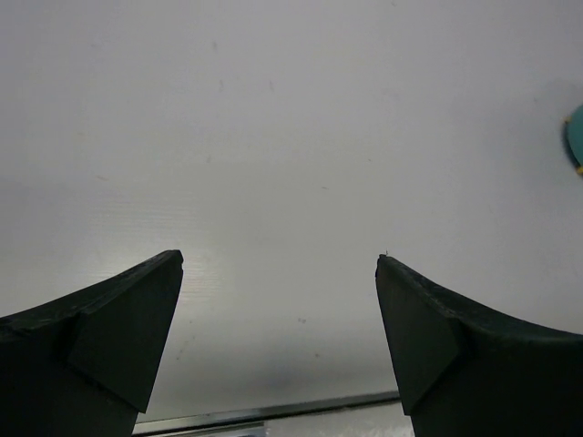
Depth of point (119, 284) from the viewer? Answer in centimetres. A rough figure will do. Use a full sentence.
The z-distance from the camera to point (119, 284) is 10 cm.
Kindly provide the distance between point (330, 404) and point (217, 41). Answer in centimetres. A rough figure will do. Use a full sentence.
Going straight from point (330, 404) to point (217, 41) covers 46 cm.
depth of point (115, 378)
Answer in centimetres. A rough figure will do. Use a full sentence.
Point (115, 378) lies at roughly 10 cm from the camera.
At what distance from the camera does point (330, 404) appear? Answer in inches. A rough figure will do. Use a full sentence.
From the lens, point (330, 404) is about 15 in away.
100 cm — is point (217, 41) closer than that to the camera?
yes
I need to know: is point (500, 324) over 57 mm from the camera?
yes
